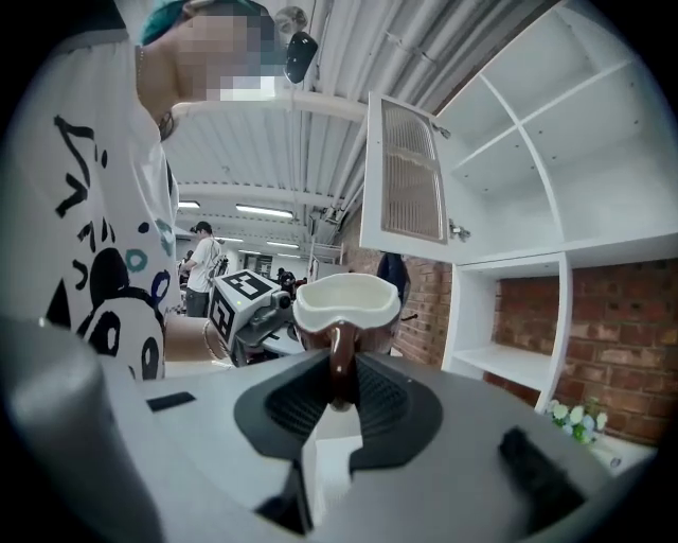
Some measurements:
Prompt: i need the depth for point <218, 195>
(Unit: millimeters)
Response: 2861

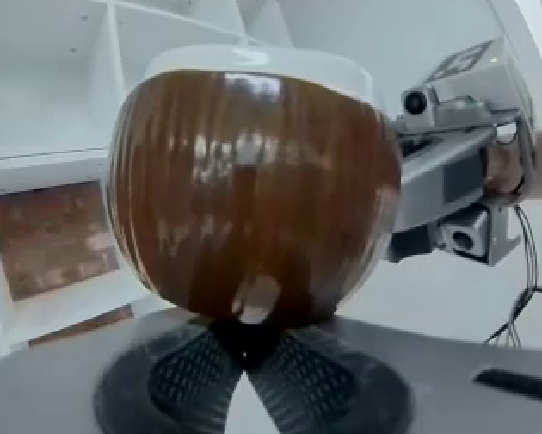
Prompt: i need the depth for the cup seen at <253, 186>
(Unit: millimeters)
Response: 70

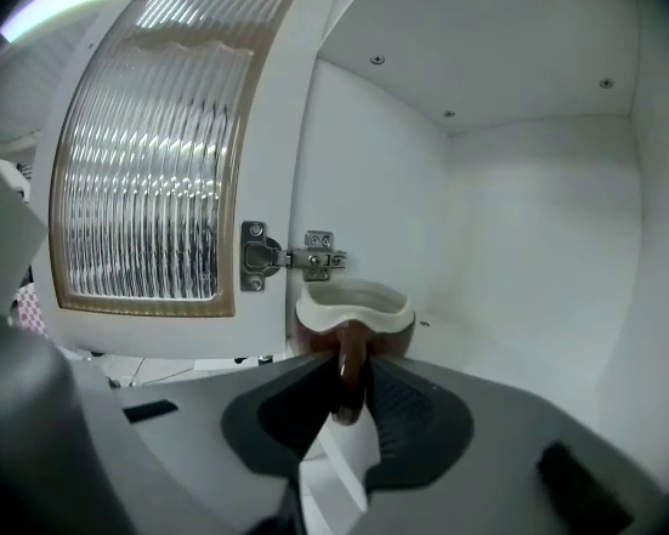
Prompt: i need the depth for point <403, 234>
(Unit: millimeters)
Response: 220

